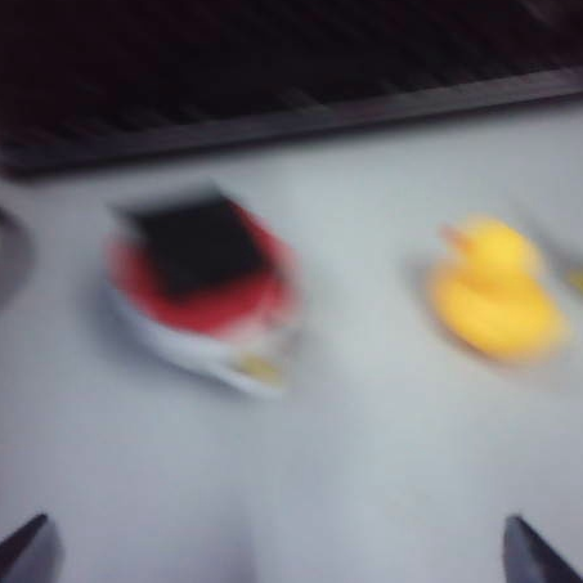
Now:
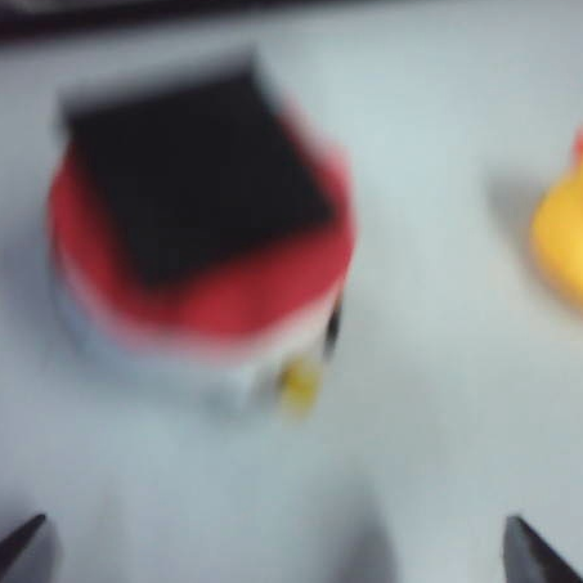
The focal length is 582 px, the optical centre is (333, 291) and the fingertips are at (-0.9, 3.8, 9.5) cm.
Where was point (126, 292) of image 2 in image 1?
[158, 300]
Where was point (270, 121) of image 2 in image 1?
[233, 219]
